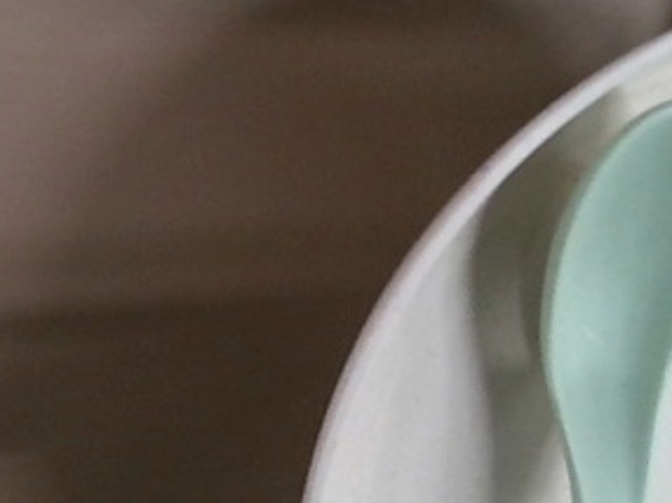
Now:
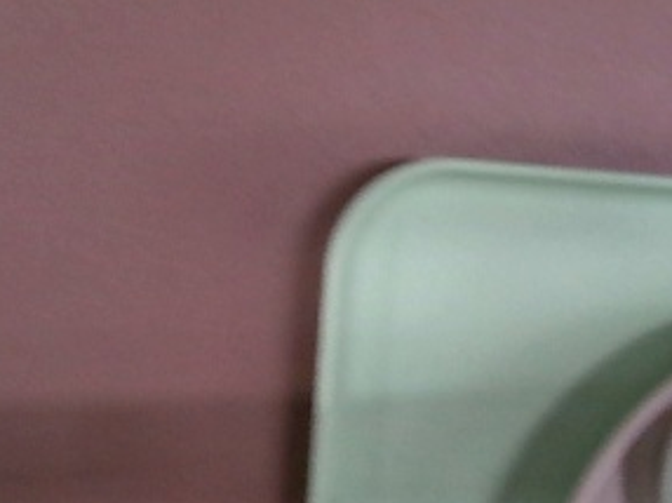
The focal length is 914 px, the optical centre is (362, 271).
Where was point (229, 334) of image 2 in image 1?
out of view
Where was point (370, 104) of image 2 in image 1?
out of view
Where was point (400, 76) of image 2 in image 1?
out of view
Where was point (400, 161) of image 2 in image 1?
out of view
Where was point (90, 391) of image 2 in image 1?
out of view
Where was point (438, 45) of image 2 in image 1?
out of view
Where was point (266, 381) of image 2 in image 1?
out of view
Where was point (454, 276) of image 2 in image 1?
out of view
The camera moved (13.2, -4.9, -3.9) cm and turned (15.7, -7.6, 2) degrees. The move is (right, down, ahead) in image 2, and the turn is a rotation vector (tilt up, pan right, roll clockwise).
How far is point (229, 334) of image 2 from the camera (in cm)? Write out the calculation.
Match in image 1: out of view, so can't triangulate
Estimated depth ≈ 25.7 cm
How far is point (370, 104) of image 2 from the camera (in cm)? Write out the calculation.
Match in image 1: out of view, so can't triangulate
Estimated depth ≈ 26.1 cm
